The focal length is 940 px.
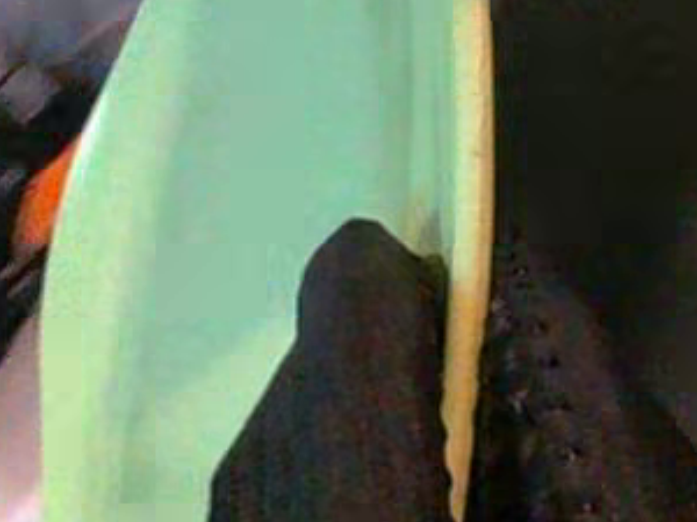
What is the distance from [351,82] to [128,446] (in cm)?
10.8

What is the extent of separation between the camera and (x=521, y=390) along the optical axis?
0.07 metres

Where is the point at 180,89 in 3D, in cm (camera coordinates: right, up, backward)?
(-3.9, 4.0, -21.6)

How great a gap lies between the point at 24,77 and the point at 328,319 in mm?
717

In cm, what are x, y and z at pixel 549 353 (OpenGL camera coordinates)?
(1.5, -0.7, -7.0)

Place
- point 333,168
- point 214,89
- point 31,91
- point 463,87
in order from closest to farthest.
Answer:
point 463,87 < point 333,168 < point 214,89 < point 31,91

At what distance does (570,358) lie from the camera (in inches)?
2.75

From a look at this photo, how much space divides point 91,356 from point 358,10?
0.13m

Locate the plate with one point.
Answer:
[263, 163]

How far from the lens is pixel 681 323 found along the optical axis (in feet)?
1.28

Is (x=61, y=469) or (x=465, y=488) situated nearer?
(x=465, y=488)

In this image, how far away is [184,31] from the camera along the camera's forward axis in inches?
8.35

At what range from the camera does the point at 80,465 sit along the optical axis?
22.8cm

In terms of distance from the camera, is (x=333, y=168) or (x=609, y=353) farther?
(x=333, y=168)

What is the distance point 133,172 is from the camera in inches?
9.05

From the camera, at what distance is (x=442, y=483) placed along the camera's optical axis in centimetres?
6.4

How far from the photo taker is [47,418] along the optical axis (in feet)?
0.80

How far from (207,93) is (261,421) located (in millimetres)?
147
